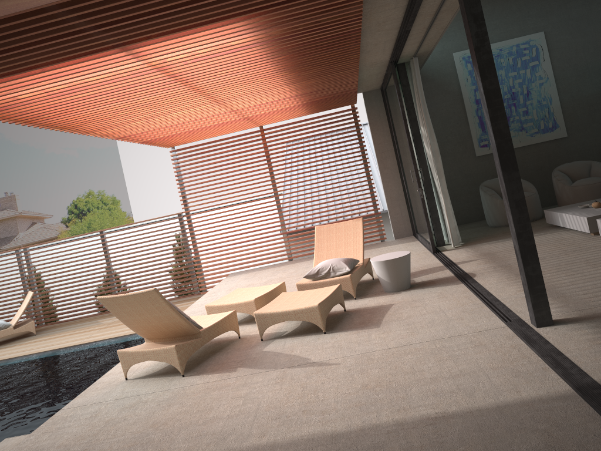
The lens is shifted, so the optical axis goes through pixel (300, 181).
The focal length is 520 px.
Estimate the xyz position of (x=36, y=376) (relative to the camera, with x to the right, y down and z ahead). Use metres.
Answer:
(-3.54, 2.61, 6.94)

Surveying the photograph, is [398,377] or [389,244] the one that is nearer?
[398,377]

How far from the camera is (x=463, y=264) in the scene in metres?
6.47

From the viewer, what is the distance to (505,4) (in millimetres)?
9965

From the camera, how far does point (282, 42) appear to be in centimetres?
495

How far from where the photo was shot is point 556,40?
987cm

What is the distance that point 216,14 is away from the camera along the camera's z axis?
3.88 m

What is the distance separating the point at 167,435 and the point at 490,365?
84.8 inches

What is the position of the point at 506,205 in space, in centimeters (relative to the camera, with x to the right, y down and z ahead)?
(154, 18, 388)

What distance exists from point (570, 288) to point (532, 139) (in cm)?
601

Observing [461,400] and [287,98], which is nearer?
[461,400]

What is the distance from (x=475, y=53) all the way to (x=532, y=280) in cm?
172

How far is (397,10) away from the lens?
212 inches

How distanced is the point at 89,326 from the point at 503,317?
26.7ft

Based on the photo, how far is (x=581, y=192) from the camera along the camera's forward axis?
8.40 meters

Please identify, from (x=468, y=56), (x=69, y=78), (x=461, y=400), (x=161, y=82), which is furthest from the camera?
(x=468, y=56)

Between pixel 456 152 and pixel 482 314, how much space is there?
6080 mm

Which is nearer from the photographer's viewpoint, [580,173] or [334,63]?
[334,63]

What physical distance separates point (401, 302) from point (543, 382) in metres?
2.47

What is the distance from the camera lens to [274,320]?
5033 millimetres

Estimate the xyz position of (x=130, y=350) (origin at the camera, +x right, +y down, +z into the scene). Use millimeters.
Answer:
(-1560, 1539, 4745)

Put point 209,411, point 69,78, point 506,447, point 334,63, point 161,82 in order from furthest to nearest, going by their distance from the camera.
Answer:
1. point 334,63
2. point 161,82
3. point 69,78
4. point 209,411
5. point 506,447

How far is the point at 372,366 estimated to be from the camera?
380cm
